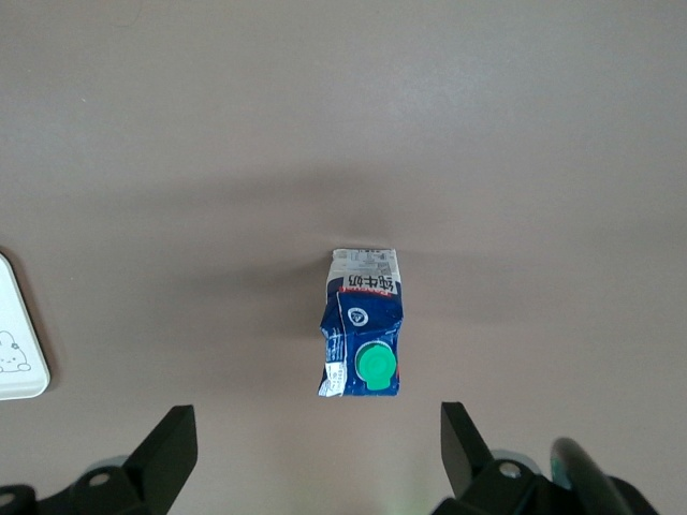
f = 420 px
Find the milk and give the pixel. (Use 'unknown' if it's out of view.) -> (x=362, y=337)
